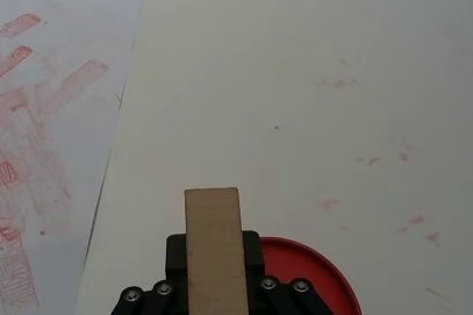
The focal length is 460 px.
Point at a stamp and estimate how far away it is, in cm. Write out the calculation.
Position in the image: (213, 234)
Opposite edges: (187, 263), (244, 261)
Span in pixels = sqrt((244 - 187)**2 + (263 - 261)**2) = 57 px
Physical span ~ 1.8 cm
Distance from the camera = focal length * physical span / span in pixels = 460 * 1.8 / 57 = 14.5 cm
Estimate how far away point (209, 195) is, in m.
0.151
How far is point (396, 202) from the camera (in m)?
0.209
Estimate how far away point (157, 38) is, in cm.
25.7
